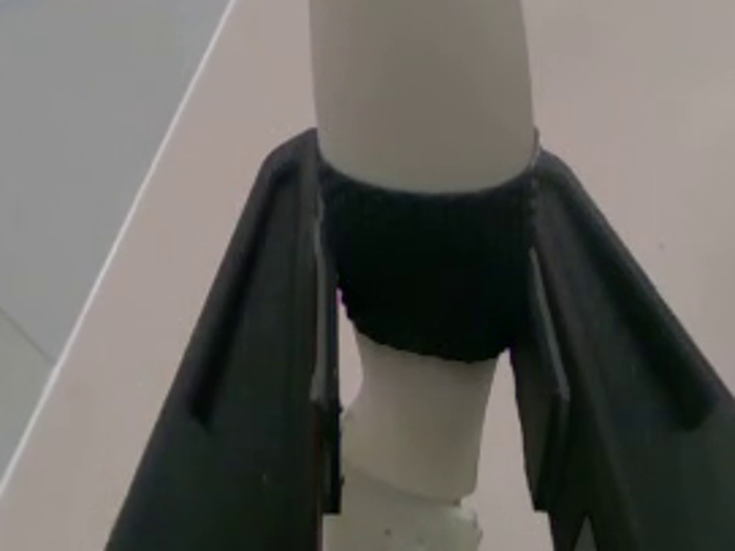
How do pixel [221, 153] and pixel [372, 142] compare, which is closer to the camera? pixel [372, 142]
Pixel [134, 145] and pixel [657, 240]: distance? approx. 439mm
Determine whether pixel [657, 240] or pixel [134, 145] is closer to the camera. pixel [657, 240]
What's the distance to pixel [128, 272] from the camera position? approx. 697mm
Which is farther from the spot the photo was taken from, pixel [50, 85] or pixel [150, 196]? pixel [150, 196]
If I drew a straight line from pixel [372, 142] to pixel [128, 272], how long would it be? approx. 642mm
